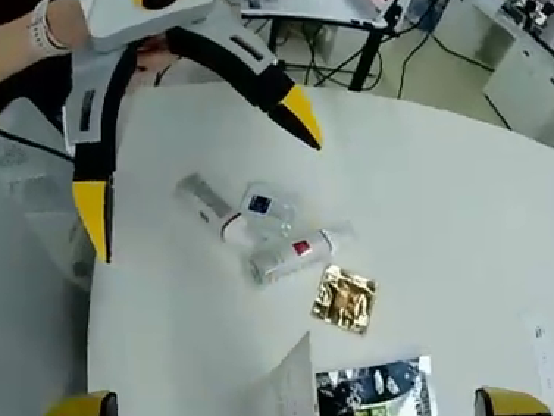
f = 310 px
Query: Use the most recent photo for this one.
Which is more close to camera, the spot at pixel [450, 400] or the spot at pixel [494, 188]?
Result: the spot at pixel [450, 400]
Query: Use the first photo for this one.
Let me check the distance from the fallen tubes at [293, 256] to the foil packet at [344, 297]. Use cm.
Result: roughly 7.4 centimetres
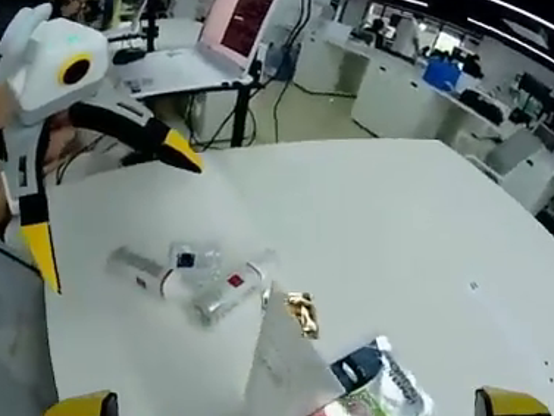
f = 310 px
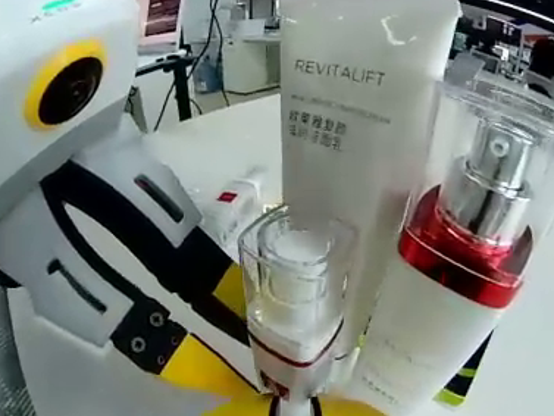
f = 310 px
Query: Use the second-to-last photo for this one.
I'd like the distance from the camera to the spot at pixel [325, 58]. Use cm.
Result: Depth: 333.8 centimetres.
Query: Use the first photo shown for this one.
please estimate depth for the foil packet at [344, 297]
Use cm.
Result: Roughly 31.8 centimetres from the viewpoint.
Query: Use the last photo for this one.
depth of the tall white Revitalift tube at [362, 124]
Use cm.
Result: That's 8.4 centimetres.
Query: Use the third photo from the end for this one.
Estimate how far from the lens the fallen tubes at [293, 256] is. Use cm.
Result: Roughly 30.8 centimetres.
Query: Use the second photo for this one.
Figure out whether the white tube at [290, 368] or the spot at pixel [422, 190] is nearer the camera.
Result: The white tube at [290, 368] sits closer.
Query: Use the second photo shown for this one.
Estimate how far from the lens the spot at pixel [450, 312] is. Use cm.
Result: The spot at pixel [450, 312] sits about 38.3 centimetres away.
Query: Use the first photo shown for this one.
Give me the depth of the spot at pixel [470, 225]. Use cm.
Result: It's roughly 40.9 centimetres from the lens.
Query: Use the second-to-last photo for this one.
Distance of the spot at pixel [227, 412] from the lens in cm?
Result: About 24.1 centimetres from the camera.
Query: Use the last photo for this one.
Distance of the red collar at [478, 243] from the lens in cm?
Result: Estimated at 6.5 centimetres.
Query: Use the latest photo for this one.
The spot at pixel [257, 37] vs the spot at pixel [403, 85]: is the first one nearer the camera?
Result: Nope
